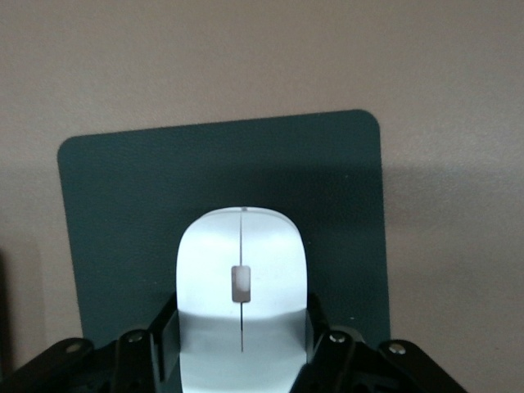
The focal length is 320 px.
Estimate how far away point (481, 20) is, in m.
0.156
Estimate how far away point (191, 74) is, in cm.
15.8
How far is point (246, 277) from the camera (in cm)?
14.5
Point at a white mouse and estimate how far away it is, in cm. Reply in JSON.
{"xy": [242, 274], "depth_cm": 14.4}
